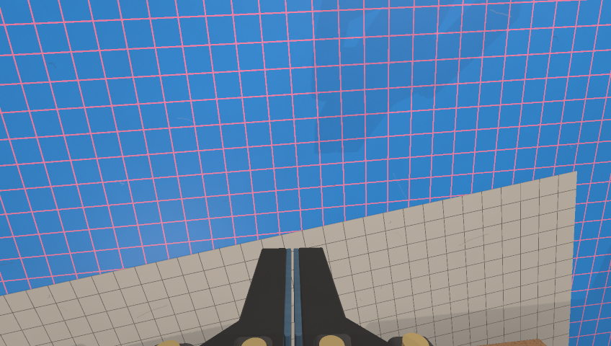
Q: From the gripper's perspective, how far above or below its aim is the spot at (8, 52)? Measure in inches. Answer in JSON. Count down as positive.
A: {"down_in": -2.7}
Q: Is the gripper to the left of the spot at (331, 83) in the image? Answer in JSON.
A: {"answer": true}
Q: From fingertips to the spot at (585, 239), what's the distance? Measure in inches. Answer in JSON.
A: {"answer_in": 6.7}
Q: How far is the spot at (8, 52) displaced sideways from the gripper fingers? Measure in inches. Answer in JSON. Use signs: + is right.
A: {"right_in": -4.3}
Q: vertical offset of the spot at (331, 83) from the tool axis in the gripper's frame? Measure in inches. Answer in JSON. Count down as positive.
A: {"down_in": -2.3}
